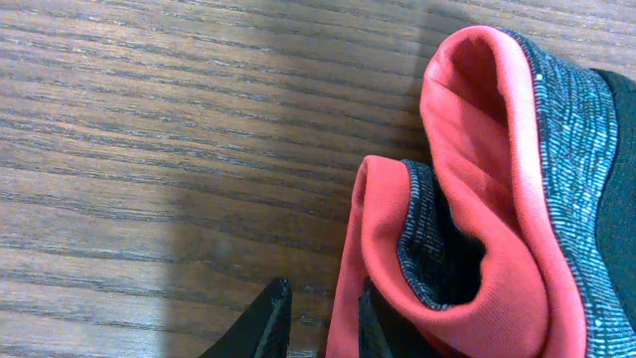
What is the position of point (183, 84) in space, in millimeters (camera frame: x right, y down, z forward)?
(-43, -30, 102)

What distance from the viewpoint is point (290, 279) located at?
100 mm

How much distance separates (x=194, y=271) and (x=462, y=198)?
0.258 ft

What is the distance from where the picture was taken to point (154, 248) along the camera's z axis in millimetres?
96

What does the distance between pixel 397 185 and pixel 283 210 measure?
3.6 cm

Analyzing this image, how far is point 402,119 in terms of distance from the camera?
0.109 meters

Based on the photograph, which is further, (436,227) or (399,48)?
(399,48)

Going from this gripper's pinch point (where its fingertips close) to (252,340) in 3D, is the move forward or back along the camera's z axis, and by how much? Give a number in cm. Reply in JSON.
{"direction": "back", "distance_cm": 3.3}

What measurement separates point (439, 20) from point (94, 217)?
130 millimetres

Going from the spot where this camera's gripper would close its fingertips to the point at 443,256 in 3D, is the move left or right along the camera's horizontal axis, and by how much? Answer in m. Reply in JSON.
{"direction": "right", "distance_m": 0.034}

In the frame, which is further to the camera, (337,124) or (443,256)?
(337,124)

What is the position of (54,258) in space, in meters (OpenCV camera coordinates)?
(-0.077, 0.023, 0.093)

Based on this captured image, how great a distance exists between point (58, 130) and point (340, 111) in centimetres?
8.7

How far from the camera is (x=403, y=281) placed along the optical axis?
0.251 feet

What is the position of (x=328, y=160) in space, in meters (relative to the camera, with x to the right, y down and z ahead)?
(0.003, -0.006, 0.105)

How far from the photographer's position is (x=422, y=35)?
112 millimetres

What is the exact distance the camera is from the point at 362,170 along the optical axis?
0.316 feet

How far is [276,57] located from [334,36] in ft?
0.069

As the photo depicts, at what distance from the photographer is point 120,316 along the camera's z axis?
0.307ft

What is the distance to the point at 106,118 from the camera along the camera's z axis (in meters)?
0.098

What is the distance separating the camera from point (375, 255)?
3.08 inches

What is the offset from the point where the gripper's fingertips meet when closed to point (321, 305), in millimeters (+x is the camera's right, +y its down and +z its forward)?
(1, 5, 5)

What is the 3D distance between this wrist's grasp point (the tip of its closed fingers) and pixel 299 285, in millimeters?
7

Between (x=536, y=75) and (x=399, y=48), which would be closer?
(x=536, y=75)
